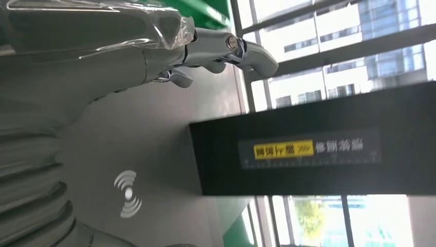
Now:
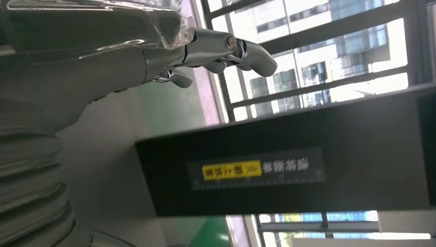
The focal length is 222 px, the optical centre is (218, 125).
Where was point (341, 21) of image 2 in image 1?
[373, 41]
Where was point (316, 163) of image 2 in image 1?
[370, 144]
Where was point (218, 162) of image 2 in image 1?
[270, 142]
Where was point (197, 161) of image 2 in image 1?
[248, 140]
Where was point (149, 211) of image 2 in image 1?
[196, 188]
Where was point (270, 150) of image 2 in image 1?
[324, 130]
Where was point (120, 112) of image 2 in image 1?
[178, 94]
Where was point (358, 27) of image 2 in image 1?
[391, 49]
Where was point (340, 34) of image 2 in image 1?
[372, 53]
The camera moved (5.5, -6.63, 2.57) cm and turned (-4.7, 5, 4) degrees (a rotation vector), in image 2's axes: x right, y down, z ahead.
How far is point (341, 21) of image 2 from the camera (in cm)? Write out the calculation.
In image 1: (373, 41)
Lens distortion: small
Corrected for the turn = (373, 41) rotated by (4.7, -5, -4) degrees = (344, 15)
Disparity in y = 15 - 21 = -6 px, too small to triangulate
Depth ~ 261.0 cm
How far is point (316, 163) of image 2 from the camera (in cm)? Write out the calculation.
In image 1: (370, 144)
Lens distortion: small
Corrected for the turn = (370, 144) rotated by (4.7, -5, -4) degrees = (343, 116)
Disparity in y = 116 - 163 = -47 px
Pixels from centre = 116 - 125 = -9 px
Depth = (focal length * move down - pixels from centre * move ahead) / disparity = (222 * (-6.63) - (-9) * 2.57) / (-47) = (-1471.86 - (-23.13)) / (-47) = -1448.73 / (-47) = 30.8 cm
